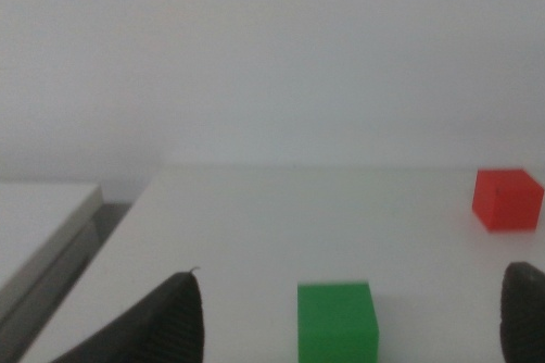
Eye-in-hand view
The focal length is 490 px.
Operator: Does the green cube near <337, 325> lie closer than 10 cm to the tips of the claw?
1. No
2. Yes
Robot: 1.
